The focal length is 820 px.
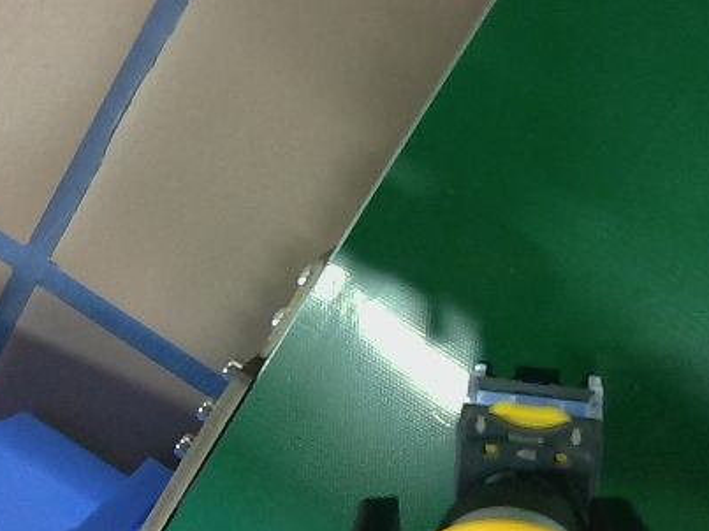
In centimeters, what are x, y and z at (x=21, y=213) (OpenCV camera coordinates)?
(-12.2, -1.9, 31.5)

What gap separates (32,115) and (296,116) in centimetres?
9.8

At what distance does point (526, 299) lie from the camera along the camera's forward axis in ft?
0.678

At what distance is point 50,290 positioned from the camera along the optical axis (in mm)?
319

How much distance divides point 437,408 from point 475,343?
0.021 m

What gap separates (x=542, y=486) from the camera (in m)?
0.161

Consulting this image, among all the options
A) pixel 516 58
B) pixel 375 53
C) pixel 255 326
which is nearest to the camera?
pixel 516 58

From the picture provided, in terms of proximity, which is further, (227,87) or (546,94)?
(227,87)

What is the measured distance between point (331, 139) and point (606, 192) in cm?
11.5

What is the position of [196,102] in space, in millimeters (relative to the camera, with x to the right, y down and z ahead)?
(-55, -57, 293)

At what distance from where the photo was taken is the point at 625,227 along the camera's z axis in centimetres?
19.8

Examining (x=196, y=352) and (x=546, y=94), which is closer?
(x=546, y=94)

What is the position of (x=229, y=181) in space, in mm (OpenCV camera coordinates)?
(-44, -30, 296)

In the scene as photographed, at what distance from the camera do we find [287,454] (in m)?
0.229

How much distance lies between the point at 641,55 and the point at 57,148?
211mm

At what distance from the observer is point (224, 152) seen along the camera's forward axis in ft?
0.965

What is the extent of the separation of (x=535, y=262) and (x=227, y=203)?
13.2 centimetres

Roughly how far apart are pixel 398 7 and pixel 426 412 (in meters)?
0.137

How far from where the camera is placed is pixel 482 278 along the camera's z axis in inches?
8.19

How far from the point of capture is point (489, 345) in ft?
0.692

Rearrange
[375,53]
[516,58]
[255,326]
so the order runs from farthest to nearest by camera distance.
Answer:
[255,326]
[375,53]
[516,58]

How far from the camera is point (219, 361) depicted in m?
0.309

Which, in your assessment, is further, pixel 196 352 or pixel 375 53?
pixel 196 352
